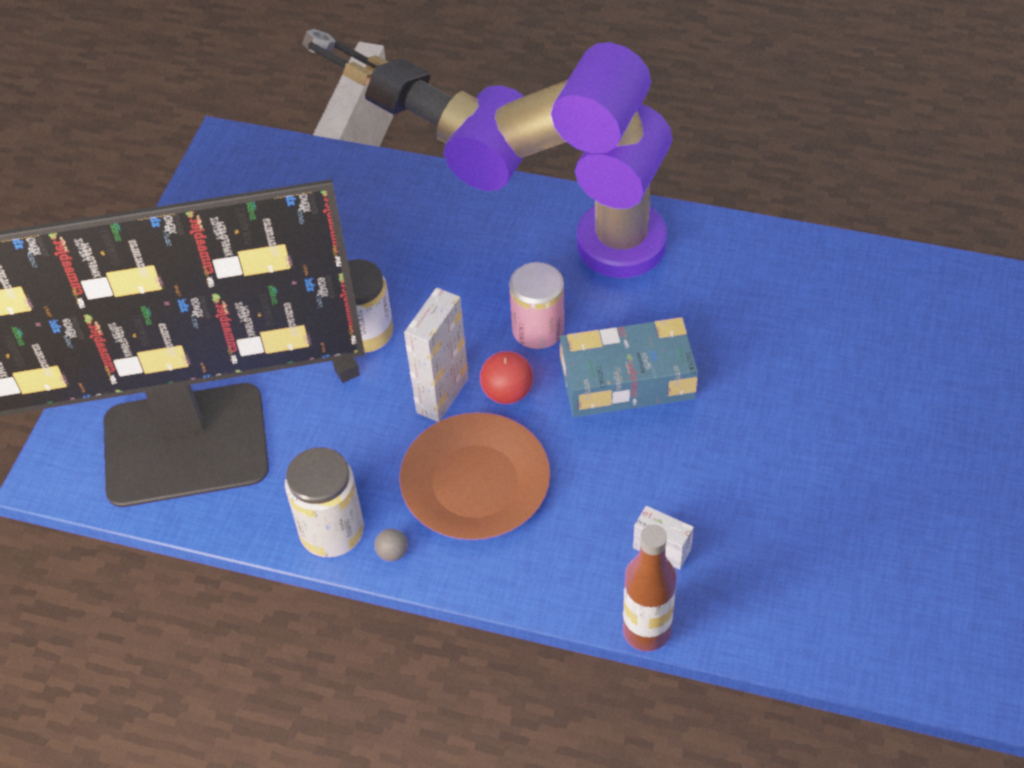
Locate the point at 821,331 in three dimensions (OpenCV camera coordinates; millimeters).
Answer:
(440, -75, 2194)

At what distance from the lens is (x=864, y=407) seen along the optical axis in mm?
2114

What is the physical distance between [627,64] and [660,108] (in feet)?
5.59

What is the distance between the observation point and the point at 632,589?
1.81 m

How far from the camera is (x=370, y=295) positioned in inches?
83.04

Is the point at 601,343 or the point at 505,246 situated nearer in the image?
the point at 601,343

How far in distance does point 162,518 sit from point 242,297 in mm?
354

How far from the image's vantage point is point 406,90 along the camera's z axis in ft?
7.16

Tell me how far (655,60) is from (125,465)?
7.058 feet

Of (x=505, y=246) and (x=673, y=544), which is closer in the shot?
(x=673, y=544)

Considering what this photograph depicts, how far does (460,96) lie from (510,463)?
0.52m

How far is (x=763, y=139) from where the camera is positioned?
3.66 m

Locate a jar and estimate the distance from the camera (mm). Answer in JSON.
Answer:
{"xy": [324, 501], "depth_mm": 1900}

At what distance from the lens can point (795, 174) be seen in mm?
3586

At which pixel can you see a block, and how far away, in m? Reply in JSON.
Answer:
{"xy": [346, 369], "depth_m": 2.152}

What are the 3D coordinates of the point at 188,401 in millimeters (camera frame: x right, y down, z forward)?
(-430, 23, 2051)

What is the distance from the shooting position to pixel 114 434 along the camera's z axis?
2.12 metres

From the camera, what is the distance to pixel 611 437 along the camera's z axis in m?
2.10

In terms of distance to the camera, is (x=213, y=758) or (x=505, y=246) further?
(x=213, y=758)
